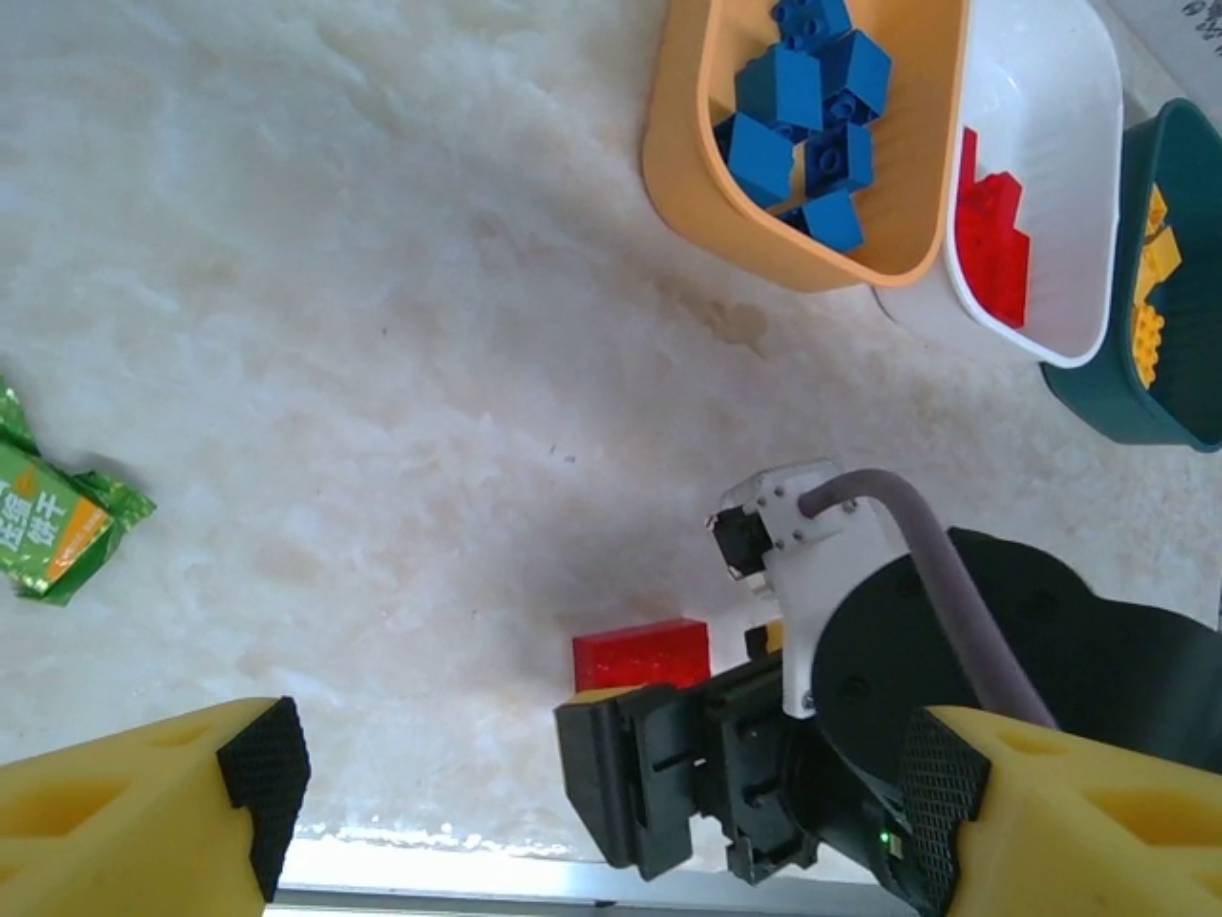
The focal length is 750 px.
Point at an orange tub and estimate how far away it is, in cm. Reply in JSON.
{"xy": [711, 37], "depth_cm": 31.9}
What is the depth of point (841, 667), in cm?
15.8
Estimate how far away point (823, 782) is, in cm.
22.7
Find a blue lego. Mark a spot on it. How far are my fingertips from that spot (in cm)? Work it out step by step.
Where the fingertips would meet: pixel (604, 739), depth ≈ 9.4 cm
Blue lego: pixel (757, 153), depth ≈ 36.8 cm
Ahead = object depth - fingertip depth = 36.8 - 9.4 = 27.4 cm
Right of the fingertips ≈ 7.7 cm
Down from the fingertips ≈ -18.7 cm
Distance = √(ahead² + right² + down²) = √(27.4² + 7.7² + (-18.7)²) = 34.1 cm
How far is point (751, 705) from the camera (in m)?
0.23
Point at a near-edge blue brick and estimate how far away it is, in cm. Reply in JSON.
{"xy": [854, 62], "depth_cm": 40.9}
